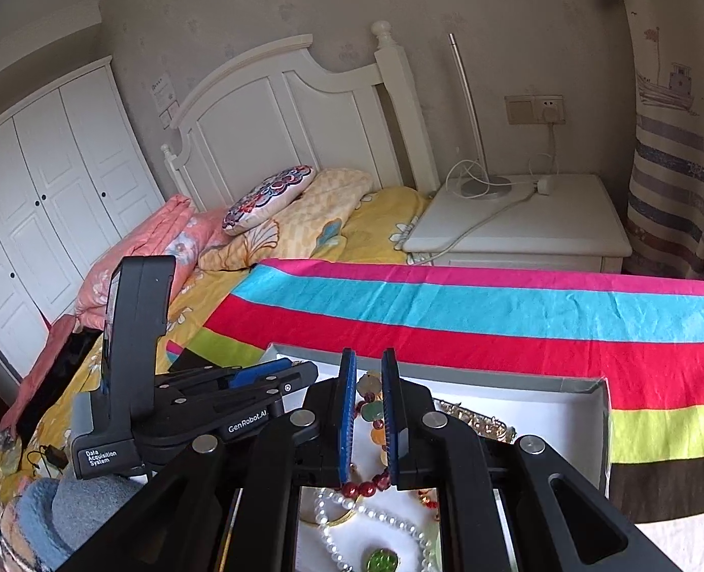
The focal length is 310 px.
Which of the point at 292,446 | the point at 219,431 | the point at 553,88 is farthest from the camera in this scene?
the point at 553,88

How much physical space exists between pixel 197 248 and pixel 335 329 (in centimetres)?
96.9

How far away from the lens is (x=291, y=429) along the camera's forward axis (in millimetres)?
74

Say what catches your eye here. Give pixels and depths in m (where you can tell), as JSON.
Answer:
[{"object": "tray", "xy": [600, 404], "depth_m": 0.140}, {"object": "pearl strand", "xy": [329, 542]}, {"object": "green pendant", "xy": [382, 564]}, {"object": "white nightstand", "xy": [544, 231], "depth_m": 0.553}]

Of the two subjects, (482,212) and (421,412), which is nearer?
(421,412)

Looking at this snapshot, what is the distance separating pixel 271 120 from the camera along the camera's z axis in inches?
41.75

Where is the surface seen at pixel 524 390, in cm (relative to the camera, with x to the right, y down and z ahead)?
(11.7, 7.2, 18.2)

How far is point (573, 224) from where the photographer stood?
53.6 centimetres

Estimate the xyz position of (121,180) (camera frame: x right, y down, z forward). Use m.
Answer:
(-1.600, -0.712, 1.628)

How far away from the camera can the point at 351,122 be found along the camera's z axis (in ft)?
3.049

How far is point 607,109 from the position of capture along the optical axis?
0.532 metres

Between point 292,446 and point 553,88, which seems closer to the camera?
point 292,446

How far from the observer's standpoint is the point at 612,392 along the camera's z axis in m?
0.159

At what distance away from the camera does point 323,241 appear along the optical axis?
0.850m

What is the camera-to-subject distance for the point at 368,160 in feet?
3.269

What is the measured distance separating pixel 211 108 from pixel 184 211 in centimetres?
50.8

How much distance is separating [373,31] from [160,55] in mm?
1304

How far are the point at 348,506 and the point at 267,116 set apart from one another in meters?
1.239
